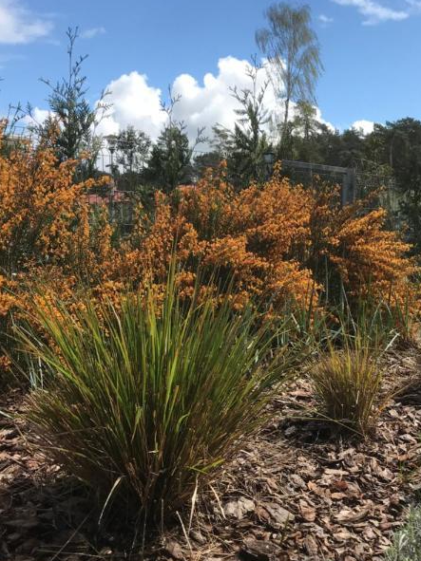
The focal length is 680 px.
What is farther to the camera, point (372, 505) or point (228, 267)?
point (228, 267)

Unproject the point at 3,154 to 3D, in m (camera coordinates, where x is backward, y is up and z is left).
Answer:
(-6.65, 1.21, 1.99)

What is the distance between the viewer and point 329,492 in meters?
3.11

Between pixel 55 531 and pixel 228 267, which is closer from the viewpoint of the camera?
pixel 55 531

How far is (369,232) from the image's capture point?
652 centimetres

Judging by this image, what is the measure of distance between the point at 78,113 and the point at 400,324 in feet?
17.1

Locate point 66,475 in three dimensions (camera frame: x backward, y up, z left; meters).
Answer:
(-2.89, -0.82, 0.61)

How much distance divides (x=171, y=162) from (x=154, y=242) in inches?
225

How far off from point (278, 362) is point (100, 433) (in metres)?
1.46

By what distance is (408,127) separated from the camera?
6361cm

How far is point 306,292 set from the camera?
5052mm

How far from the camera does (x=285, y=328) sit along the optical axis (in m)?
4.53

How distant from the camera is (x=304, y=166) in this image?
11.7 metres

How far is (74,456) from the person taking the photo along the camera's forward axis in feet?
8.77

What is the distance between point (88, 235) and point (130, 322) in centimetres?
219

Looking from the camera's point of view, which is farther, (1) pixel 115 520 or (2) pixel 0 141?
(2) pixel 0 141

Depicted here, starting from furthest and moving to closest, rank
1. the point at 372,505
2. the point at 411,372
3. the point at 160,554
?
the point at 411,372 > the point at 372,505 > the point at 160,554

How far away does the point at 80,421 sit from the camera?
265 cm

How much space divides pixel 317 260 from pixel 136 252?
2340mm

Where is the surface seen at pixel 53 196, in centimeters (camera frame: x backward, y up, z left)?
(-466, 57, 106)

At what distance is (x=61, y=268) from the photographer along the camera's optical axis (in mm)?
4539

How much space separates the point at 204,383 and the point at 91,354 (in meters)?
0.54

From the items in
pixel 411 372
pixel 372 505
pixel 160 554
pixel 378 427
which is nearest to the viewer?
pixel 160 554
